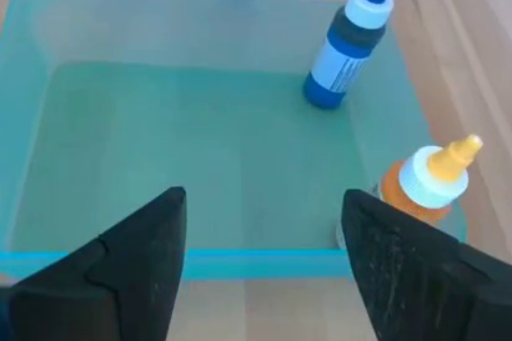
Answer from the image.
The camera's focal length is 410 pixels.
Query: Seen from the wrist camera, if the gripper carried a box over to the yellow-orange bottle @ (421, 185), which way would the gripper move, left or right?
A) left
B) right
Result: B)
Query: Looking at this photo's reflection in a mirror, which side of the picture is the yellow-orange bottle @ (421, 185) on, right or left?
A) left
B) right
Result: A)
